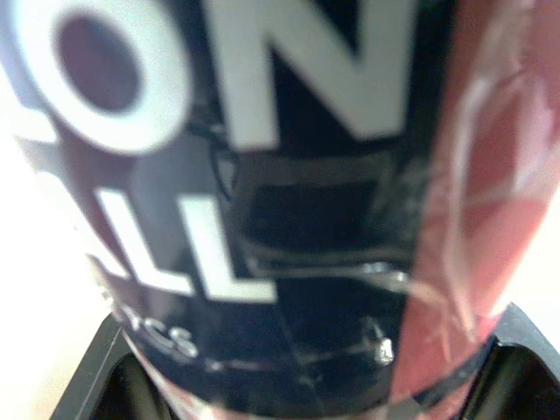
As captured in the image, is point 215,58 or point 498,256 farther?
point 498,256

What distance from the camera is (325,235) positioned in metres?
0.043

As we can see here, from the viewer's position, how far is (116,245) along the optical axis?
0.160ft

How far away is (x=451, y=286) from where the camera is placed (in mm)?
52

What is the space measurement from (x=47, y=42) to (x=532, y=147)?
6.3 cm

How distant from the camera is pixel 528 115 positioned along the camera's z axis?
44 mm

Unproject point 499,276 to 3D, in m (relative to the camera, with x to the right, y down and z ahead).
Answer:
(0.038, 0.012, 0.060)

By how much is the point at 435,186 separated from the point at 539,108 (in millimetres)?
17

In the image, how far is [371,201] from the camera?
0.135 feet

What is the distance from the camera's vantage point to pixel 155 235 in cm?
4.6

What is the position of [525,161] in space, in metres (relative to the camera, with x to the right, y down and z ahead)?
(0.036, -0.007, 0.050)

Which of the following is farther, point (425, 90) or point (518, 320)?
point (518, 320)

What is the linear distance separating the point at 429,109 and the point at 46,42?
0.142 ft

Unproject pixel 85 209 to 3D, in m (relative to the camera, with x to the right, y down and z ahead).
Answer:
(-0.027, 0.000, 0.048)

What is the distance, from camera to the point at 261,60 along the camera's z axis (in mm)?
35

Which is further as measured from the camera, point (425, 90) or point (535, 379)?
point (535, 379)

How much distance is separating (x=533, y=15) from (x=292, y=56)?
0.033 m

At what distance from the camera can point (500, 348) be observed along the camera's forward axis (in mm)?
61

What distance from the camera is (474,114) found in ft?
0.135
